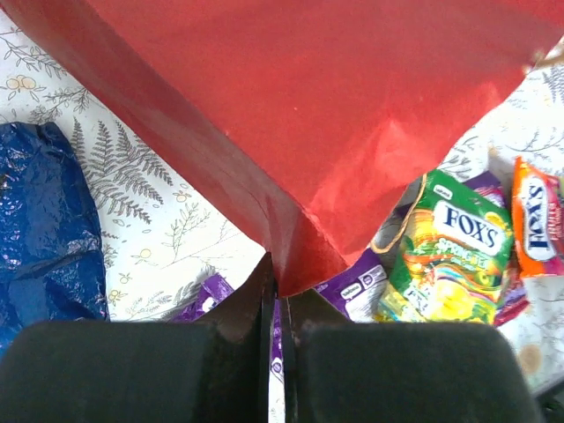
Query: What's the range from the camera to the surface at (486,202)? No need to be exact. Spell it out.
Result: thirty-seven centimetres
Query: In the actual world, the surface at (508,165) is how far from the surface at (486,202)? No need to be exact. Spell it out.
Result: nine centimetres
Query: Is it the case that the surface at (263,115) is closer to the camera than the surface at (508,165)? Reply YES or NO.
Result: YES
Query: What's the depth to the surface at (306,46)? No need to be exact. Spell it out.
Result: nine centimetres
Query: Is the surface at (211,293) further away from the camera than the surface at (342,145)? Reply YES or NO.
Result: YES
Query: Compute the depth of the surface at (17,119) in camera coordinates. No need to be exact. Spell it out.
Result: twenty-six centimetres
